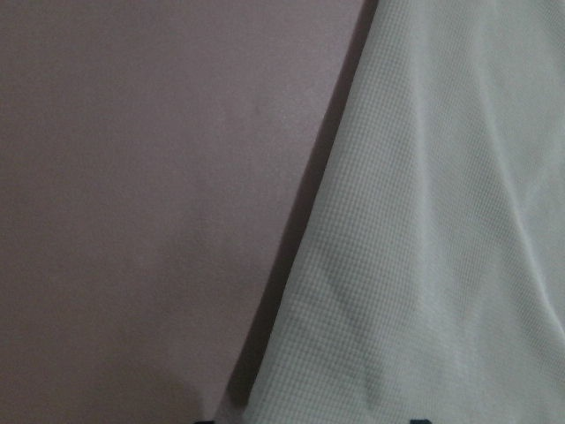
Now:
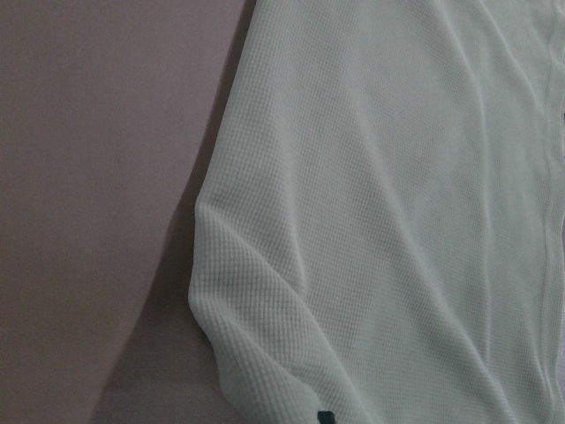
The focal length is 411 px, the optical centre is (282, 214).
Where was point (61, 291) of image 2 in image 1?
[203, 232]
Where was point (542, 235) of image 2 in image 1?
out of view
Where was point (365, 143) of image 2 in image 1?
[485, 121]
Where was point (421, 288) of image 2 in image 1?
[528, 281]
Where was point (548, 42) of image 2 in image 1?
out of view
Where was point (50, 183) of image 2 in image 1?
[200, 119]
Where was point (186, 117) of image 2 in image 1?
[325, 69]
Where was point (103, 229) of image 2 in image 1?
[245, 174]
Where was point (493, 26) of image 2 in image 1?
out of view
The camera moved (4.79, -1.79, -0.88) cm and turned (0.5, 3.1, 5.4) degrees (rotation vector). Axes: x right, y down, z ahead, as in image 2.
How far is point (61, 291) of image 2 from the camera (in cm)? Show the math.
Match in image 1: (203, 232)
Lens distortion: small
Without the rotation = (203, 232) rotated by (-0.5, -3.1, -5.4) degrees = (182, 244)
Disparity in x = 182 − 61 = 121 px
Pixels from centre = 182 − 282 = -100 px
Depth = (focal length × move right − pixels from centre × move ahead) ÷ disparity = (411 × 4.79 − (-100) × (-0.88)) ÷ 121 = (1968.69 − 88) ÷ 121 = 1880.69 ÷ 121 = 15.5 cm
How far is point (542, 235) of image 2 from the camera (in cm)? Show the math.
Match in image 1: out of view, so can't triangulate
Depth ≈ 35.3 cm
